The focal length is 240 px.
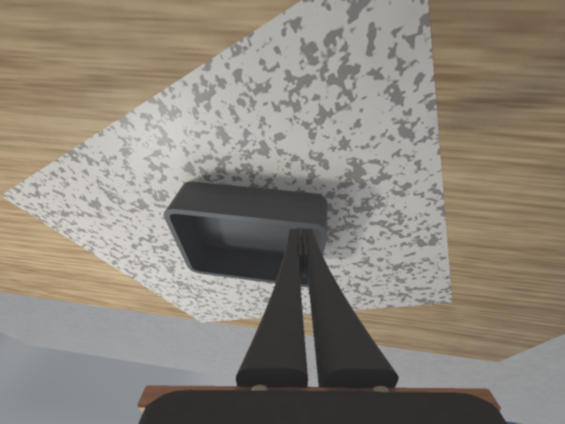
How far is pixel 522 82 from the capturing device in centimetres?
14.9

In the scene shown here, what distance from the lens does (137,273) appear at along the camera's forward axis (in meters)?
0.399

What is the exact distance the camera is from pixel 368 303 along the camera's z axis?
1.213ft

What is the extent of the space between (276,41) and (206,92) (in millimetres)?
63

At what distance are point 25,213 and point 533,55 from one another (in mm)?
528

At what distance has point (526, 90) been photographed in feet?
0.499

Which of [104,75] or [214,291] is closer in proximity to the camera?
[104,75]

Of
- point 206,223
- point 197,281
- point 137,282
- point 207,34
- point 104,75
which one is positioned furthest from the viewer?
point 137,282

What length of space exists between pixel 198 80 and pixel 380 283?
0.313 metres

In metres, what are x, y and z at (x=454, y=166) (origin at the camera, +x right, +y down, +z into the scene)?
(0.139, -0.037, 0.194)

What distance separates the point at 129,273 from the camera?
403 millimetres

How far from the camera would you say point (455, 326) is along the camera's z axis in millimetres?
387

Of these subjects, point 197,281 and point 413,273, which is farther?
point 197,281

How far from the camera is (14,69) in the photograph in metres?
0.185

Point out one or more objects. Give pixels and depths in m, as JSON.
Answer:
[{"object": "tray", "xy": [241, 238], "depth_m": 0.292}]

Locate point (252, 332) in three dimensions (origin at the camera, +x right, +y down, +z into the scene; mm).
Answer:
(-284, 1158, 2308)

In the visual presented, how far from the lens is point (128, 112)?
19.8 centimetres

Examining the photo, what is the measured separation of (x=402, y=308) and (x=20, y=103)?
1.642ft
